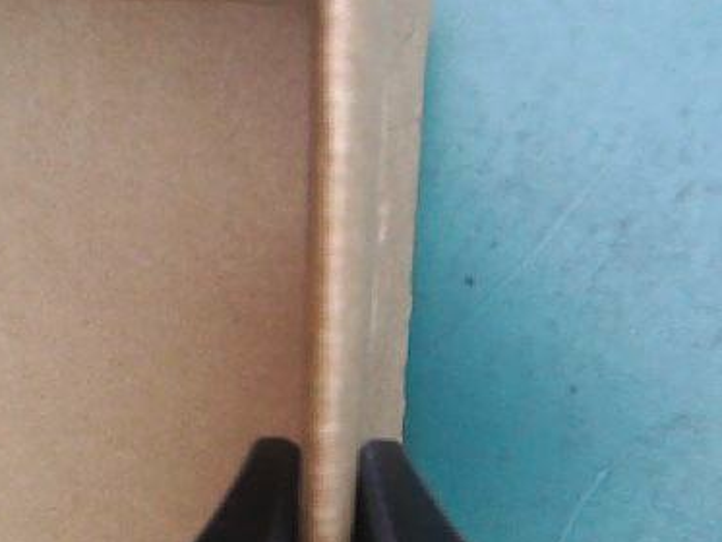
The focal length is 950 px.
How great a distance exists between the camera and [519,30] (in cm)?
20.2

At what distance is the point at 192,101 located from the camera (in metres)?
0.19

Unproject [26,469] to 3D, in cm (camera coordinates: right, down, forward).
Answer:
(-7.3, 4.3, 20.5)

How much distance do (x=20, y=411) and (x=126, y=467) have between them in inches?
1.05

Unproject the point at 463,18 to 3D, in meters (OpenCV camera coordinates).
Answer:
(0.022, -0.053, 0.203)

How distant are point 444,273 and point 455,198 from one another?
0.02m

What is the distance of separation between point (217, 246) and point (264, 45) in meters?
0.04

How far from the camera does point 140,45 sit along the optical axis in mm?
191

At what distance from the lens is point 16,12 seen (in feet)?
0.63

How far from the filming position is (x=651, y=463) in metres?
0.20

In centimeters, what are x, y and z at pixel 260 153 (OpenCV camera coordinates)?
(-2.0, -2.3, 19.0)

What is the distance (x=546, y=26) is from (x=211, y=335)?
95mm

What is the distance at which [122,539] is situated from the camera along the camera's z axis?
20.4cm

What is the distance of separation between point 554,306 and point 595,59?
0.171 feet

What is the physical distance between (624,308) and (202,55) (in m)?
0.10

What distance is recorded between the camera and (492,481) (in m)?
0.20

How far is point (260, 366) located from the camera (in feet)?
0.64

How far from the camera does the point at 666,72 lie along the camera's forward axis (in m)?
0.20
